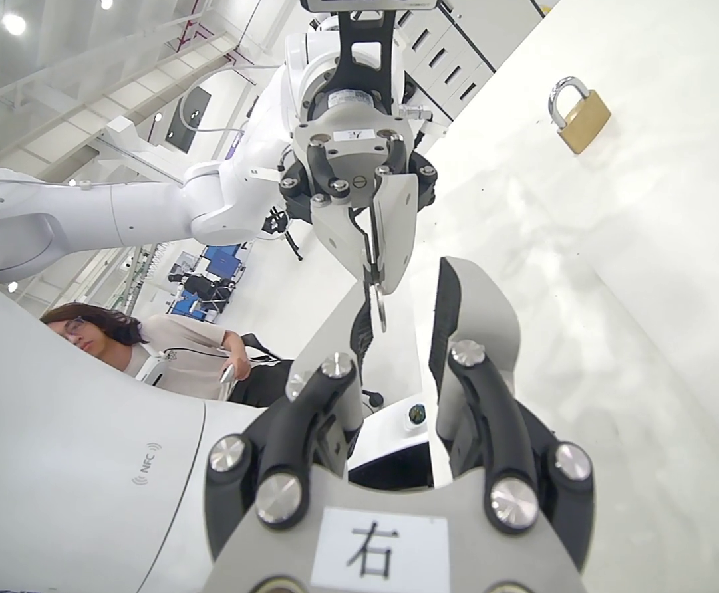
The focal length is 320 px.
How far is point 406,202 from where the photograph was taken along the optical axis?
14.9cm

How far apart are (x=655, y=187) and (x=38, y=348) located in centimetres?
56.2

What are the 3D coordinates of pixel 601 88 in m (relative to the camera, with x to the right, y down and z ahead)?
(0.236, -0.203, 0.276)

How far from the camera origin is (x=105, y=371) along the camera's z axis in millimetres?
365

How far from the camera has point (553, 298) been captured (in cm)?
24.0

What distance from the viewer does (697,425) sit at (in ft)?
0.459

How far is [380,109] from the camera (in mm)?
206

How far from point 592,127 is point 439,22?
66.79 inches

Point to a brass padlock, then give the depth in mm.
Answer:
(578, 114), 254 mm

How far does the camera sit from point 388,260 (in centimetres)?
14.3

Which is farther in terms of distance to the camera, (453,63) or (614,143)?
(453,63)

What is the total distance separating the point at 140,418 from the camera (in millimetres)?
344

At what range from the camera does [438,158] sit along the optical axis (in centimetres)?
52.2

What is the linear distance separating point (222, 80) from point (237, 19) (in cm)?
91.1

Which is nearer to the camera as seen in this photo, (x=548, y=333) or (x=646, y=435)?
(x=646, y=435)

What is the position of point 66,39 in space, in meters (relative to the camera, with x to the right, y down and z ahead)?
(-3.127, -2.709, 3.125)

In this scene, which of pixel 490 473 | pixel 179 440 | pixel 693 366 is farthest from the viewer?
pixel 179 440

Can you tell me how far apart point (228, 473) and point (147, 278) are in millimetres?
5407
